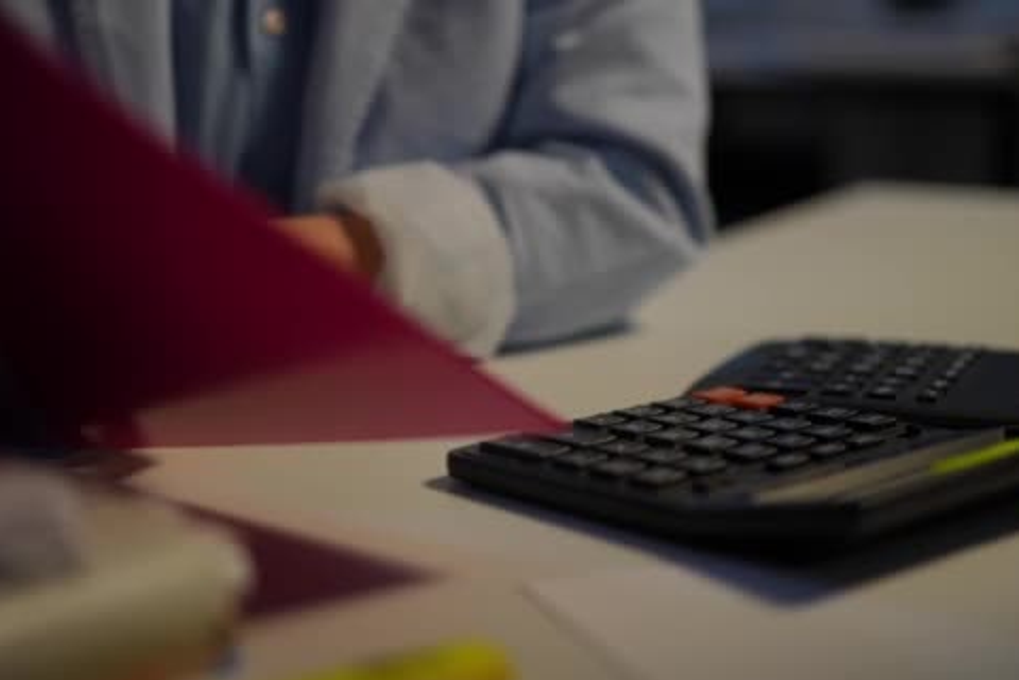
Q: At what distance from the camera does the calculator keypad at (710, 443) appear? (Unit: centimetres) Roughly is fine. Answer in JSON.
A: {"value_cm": 65}
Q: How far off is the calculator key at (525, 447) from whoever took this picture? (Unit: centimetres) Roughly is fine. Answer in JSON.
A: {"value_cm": 67}
